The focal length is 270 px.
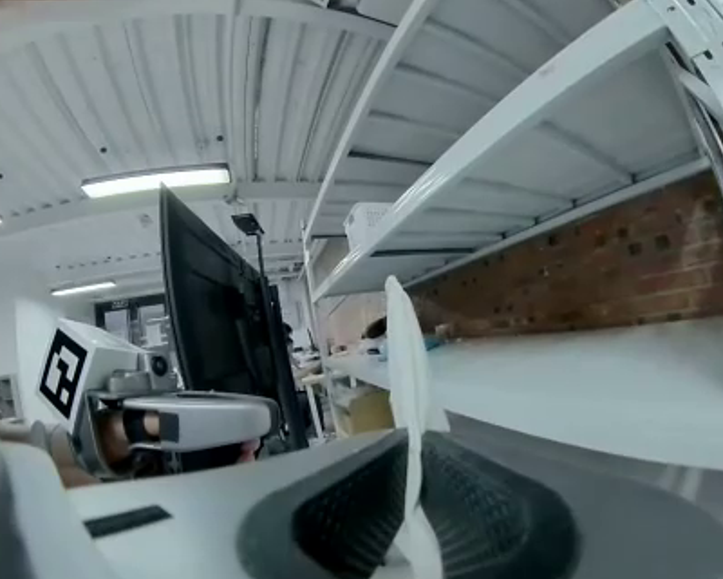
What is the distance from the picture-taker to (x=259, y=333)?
1.247m

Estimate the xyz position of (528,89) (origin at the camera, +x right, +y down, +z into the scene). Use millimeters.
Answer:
(194, -256, 257)

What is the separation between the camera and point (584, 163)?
44.2 cm

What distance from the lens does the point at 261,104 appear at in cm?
183.6

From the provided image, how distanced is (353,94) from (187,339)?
2011mm

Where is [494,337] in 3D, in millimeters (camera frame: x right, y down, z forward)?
(596, 219, 1124)

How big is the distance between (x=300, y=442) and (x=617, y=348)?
134.6 centimetres

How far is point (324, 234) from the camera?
188.1 cm

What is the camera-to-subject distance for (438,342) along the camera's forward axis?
1.190 meters

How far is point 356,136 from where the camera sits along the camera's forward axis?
917 mm

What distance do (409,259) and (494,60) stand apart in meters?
0.789

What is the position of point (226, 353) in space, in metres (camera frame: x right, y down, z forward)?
(-0.470, 0.215, 0.919)

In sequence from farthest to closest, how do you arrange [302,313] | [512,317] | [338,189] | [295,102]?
[302,313] → [295,102] → [338,189] → [512,317]

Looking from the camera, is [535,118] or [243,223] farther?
[243,223]

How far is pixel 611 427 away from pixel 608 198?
73.5 centimetres

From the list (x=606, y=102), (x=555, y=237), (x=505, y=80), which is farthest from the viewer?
(x=555, y=237)

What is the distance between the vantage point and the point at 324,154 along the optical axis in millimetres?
2601

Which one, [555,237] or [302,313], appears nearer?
[555,237]

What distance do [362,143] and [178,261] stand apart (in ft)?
2.451

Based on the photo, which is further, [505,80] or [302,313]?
[302,313]

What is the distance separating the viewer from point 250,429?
159 millimetres

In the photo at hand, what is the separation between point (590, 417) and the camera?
8.64 inches

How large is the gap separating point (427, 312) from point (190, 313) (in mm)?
1351
